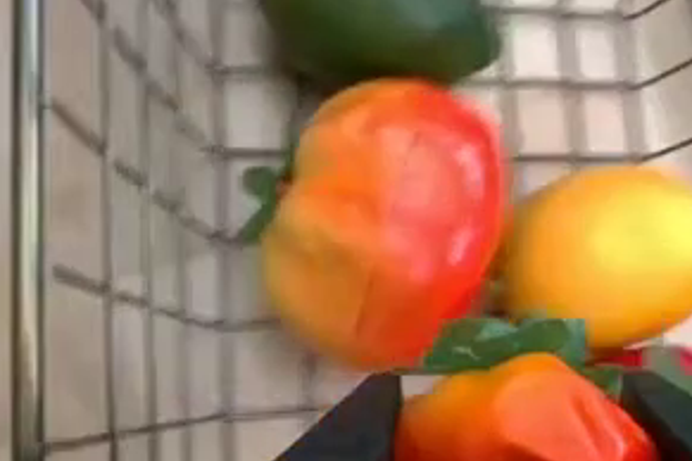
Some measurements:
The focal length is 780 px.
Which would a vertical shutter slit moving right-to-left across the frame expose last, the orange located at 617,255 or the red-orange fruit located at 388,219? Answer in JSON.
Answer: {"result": "the red-orange fruit"}
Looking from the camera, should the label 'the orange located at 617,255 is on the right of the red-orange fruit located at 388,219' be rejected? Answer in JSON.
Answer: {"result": "no"}
